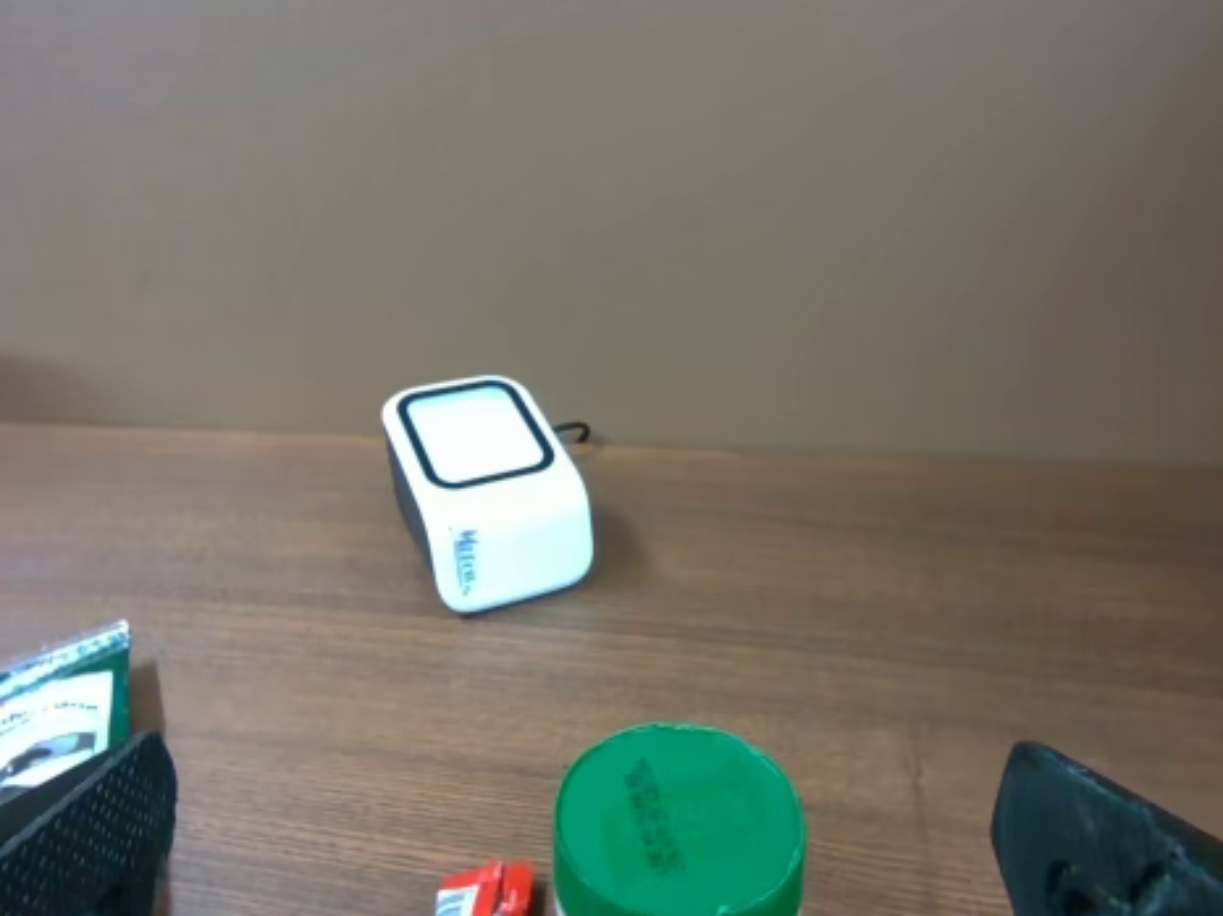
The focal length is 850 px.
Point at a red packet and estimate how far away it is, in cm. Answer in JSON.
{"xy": [484, 893], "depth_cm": 28.5}
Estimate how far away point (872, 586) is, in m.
0.462
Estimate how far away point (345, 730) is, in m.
0.372
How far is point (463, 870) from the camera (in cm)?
30.6
